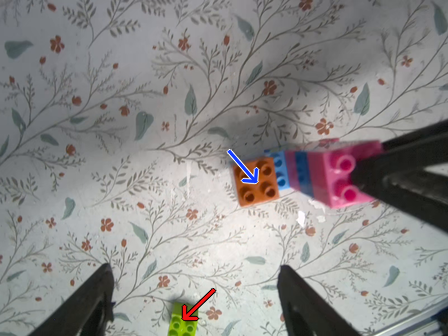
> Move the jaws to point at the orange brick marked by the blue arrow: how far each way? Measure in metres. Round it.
0.04 right and 0.01 up
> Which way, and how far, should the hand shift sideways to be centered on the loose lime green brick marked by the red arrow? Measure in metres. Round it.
0.02 left
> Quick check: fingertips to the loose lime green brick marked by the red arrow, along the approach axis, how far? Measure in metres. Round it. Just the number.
0.06
